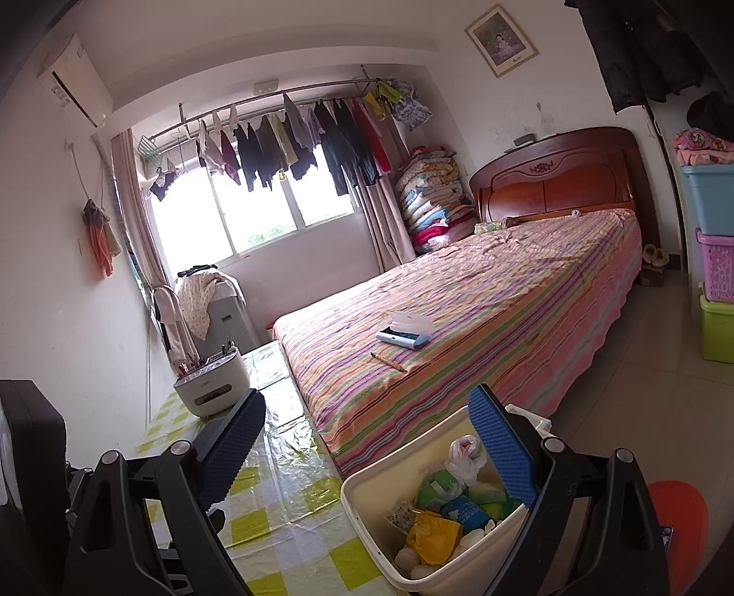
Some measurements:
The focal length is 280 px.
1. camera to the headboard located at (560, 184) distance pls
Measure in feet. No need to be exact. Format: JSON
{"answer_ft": 5}
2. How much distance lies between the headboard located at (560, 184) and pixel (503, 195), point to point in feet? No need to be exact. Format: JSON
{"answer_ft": 2}
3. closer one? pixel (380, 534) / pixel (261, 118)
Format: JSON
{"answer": "pixel (380, 534)"}
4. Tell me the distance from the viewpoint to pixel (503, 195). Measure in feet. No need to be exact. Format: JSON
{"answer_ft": 7}
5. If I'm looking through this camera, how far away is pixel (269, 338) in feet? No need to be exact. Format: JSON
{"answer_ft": 9}
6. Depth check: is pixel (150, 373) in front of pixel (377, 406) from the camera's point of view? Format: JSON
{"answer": false}
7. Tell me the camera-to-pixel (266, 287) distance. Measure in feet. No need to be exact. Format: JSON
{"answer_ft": 9}
